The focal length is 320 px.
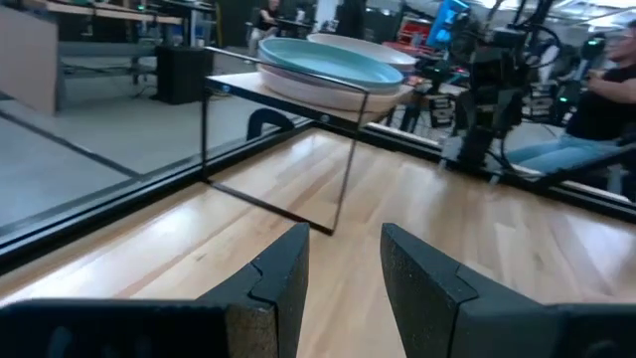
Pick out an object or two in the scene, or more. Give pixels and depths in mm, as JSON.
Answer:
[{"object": "shelf", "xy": [237, 82], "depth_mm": 390}, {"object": "cream-white plate", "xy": [328, 91], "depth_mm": 333}]

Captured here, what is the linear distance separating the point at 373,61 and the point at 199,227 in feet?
1.087

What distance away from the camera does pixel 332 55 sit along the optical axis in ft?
1.570

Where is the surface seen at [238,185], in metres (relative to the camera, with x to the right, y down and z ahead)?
(-0.117, 0.005, 0.466)

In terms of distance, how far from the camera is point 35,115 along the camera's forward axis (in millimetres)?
2677

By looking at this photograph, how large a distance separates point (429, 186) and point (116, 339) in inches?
23.67

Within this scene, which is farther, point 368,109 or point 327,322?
point 368,109

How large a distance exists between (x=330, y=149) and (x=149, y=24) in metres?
3.722

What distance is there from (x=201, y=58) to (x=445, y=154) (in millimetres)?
3631

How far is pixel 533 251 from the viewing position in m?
0.454

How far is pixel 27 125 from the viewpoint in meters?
2.489

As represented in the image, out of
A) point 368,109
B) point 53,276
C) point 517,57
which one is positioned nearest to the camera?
point 53,276

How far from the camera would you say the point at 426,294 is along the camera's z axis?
72 millimetres

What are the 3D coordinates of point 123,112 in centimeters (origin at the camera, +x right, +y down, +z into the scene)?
(-191.6, -67.2, 311.9)

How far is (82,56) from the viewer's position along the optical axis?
2.971m

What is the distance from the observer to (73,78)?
3015 millimetres

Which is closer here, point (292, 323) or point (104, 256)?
point (292, 323)

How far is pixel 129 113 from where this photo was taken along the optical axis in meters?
3.128
